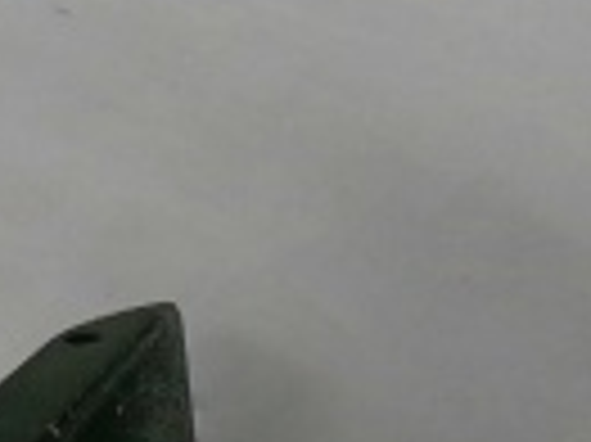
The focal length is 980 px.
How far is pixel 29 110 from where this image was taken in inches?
5.41

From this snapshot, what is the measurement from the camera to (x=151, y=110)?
0.134m

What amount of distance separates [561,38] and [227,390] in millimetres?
64

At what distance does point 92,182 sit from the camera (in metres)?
0.129

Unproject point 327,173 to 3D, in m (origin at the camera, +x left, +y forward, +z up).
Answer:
(-0.004, 0.124, 0.006)

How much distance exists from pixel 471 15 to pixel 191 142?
41 millimetres

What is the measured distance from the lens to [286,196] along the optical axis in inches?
4.86

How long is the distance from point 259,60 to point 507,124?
0.113ft

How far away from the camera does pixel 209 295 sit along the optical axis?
11.8 cm

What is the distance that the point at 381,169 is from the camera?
12.3cm

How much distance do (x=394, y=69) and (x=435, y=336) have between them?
40 millimetres

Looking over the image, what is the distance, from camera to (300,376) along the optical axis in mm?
110

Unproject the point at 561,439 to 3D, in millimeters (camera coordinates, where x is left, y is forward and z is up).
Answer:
(-28, 100, -23)

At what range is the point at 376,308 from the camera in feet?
0.370

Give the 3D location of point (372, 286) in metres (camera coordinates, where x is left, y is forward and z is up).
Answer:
(-0.009, 0.115, -0.008)

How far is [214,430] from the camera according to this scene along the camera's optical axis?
0.355ft
